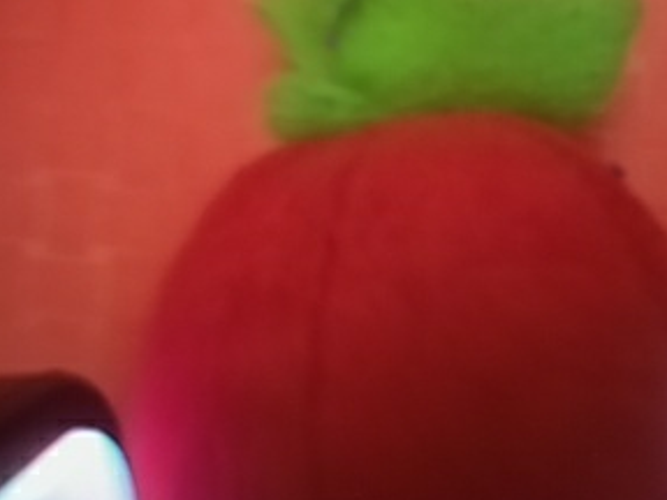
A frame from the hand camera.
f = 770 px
[INFO] the spot at [24, 149] depth value (inches): 3.5
[INFO] direct distance the spot at [70, 1]–the spot at [24, 149] (inches): 0.7
[INFO] the spot at [17, 21] distance from lens (inches): 3.5
[INFO] depth at the spot at [49, 364] (inches): 3.6
[INFO] the spot at [70, 1] observed depth (inches): 3.5
